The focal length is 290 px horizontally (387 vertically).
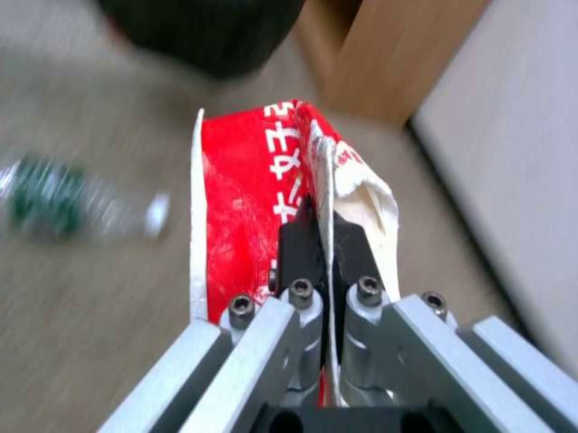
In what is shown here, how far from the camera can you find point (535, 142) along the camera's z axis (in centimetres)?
64.5

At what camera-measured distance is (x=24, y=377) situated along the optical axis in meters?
0.267

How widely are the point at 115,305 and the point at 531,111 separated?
834mm

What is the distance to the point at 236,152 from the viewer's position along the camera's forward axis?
159mm

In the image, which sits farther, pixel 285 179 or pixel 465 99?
pixel 465 99

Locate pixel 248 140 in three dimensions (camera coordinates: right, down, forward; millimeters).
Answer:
(-21, -31, 159)

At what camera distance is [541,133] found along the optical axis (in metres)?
0.634

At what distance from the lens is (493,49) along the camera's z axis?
0.708 meters

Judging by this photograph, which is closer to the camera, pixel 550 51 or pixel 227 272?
pixel 227 272

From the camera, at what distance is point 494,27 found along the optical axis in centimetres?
70.5

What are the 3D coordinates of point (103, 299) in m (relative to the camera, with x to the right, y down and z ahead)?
(-0.192, 0.066, 0.304)

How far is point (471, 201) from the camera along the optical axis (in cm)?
79.0

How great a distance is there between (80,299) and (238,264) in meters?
0.245

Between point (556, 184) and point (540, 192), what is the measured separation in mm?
32

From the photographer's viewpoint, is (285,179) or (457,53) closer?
(285,179)

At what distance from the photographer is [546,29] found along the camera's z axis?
62.2 cm

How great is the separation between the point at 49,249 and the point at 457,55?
915 mm

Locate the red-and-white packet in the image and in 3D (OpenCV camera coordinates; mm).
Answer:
(253, 205), at (-18, -4, 154)
